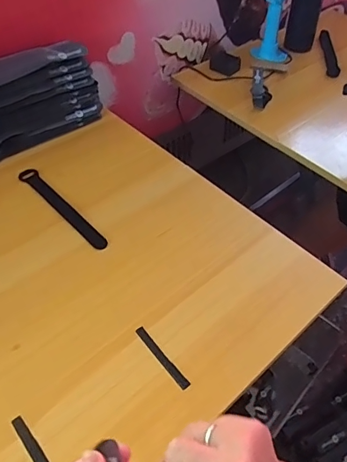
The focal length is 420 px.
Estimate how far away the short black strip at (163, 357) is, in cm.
44.4
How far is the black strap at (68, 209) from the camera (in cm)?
57.7
